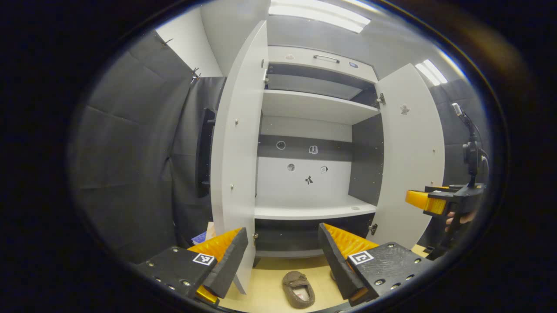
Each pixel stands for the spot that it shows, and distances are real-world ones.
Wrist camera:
[INFO] est. distance the spot at pixel x=378, y=202 to the spot at pixel x=364, y=196: 10 cm
[INFO] range the spot at pixel x=162, y=124 to the spot at pixel x=313, y=184: 126 cm
[INFO] the spot at pixel x=216, y=82 camera distance: 109 cm
[INFO] the spot at pixel x=364, y=196 depth from viewpoint: 50 cm
[INFO] nearer to lens (the spot at pixel x=266, y=135 / the spot at pixel x=228, y=228): the spot at pixel x=228, y=228
[INFO] depth separation the spot at pixel x=378, y=202 to the spot at pixel x=162, y=124: 44 cm
[INFO] Euclidean the spot at pixel x=266, y=135–the spot at pixel x=216, y=82: 101 cm
